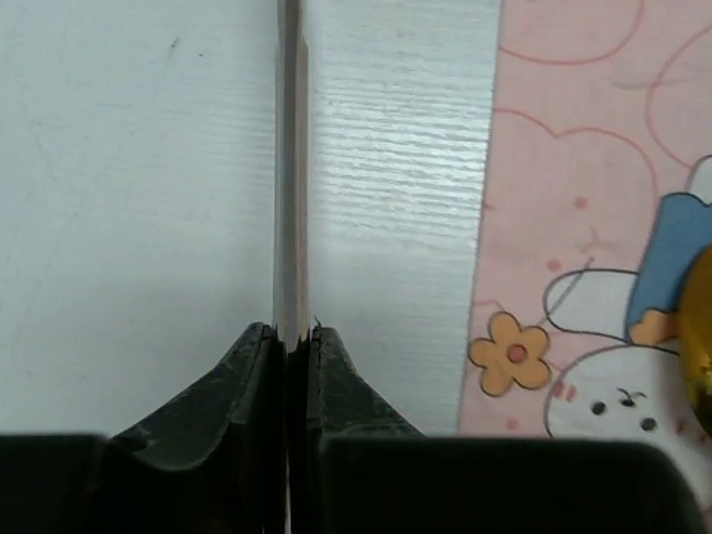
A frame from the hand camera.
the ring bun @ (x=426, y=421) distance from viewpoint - not in view
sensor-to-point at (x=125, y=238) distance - 18.6 cm
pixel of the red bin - no red bin in this image
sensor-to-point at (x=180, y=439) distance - 7.6 cm
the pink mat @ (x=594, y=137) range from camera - 18.6 cm
